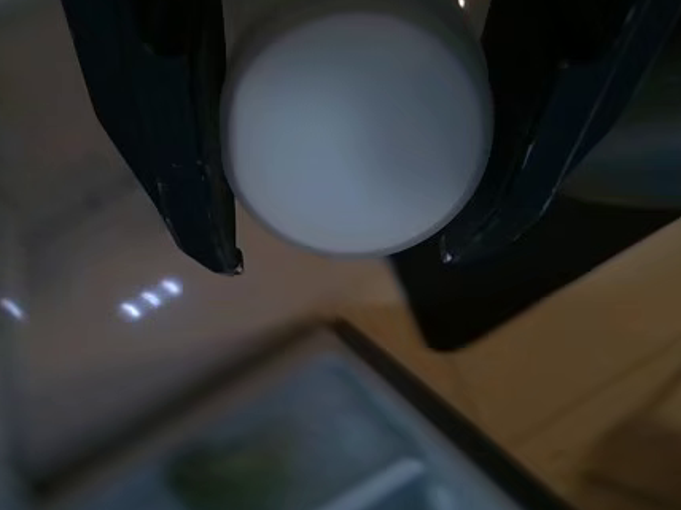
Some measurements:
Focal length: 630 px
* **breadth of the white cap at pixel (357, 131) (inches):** 1.3
